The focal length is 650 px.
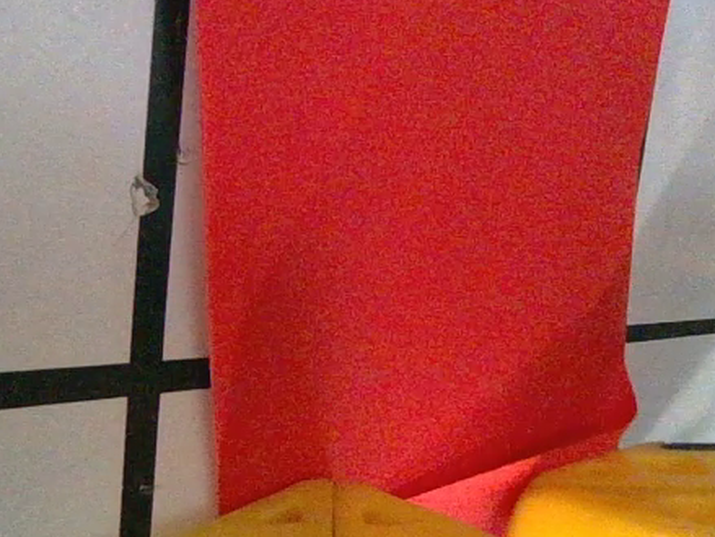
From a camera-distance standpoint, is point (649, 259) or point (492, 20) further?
point (649, 259)

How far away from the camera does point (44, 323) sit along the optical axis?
0.07 meters

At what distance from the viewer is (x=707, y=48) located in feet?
0.47

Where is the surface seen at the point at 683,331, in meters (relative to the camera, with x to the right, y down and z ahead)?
(0.078, 0.015, 0.159)

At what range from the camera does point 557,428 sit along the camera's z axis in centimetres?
12.8

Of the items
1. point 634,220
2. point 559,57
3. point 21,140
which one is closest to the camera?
point 21,140

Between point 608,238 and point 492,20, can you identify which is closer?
point 492,20

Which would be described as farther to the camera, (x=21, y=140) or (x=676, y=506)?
(x=676, y=506)

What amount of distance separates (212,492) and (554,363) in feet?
0.23

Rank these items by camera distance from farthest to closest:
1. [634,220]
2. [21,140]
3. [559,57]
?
[634,220] > [559,57] > [21,140]

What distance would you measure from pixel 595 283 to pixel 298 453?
0.07 metres

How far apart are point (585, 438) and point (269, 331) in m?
0.08

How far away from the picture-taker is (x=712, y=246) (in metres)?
0.16

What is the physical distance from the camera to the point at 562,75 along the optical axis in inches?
4.36

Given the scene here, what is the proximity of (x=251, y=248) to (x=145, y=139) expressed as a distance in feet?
0.06

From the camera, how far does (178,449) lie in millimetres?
77

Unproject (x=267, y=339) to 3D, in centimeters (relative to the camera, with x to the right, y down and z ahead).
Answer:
(-1.1, 0.9, 8.2)

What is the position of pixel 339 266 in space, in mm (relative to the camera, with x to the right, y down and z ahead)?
(-3, 0, 87)

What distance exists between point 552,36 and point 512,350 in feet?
0.17

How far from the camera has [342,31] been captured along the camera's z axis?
0.08m

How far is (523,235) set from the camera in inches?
4.37

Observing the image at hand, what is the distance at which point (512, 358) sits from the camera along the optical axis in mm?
115

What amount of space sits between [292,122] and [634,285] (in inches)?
3.68
